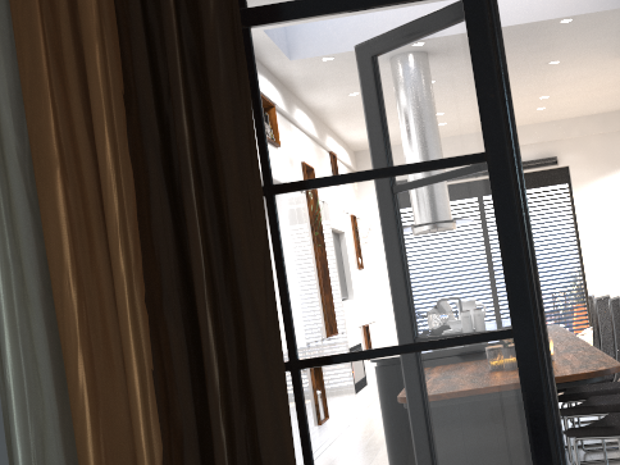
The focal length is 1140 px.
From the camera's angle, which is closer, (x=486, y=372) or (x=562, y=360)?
(x=486, y=372)

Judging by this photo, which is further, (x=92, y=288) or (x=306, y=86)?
(x=306, y=86)

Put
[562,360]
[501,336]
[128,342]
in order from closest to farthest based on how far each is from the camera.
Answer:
[128,342], [501,336], [562,360]

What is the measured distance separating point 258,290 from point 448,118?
0.79m

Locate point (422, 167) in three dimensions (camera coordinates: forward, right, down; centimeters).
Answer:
(327, 32, -19)

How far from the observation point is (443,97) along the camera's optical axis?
3276 millimetres

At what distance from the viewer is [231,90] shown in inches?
118

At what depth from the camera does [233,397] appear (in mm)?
2996

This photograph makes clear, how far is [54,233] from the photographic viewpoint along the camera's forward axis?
10.1 ft

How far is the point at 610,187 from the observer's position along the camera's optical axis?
50.5 feet

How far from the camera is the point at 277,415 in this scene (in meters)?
2.89

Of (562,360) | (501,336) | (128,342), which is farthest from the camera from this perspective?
(562,360)

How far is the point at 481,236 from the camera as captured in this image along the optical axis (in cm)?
324

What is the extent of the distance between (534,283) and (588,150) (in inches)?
502

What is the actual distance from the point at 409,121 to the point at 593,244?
1265 centimetres

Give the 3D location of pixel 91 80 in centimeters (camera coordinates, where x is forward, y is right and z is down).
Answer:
(309, -57, -40)

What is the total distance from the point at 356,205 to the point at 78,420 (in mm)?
968

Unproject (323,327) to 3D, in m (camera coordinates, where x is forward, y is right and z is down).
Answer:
(3.30, 0.04, 0.27)

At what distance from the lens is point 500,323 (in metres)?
3.22

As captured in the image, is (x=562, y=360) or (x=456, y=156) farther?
(x=562, y=360)

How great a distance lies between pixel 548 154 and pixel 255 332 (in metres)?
13.1

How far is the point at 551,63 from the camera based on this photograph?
37.0 feet

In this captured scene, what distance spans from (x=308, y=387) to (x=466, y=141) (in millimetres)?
848
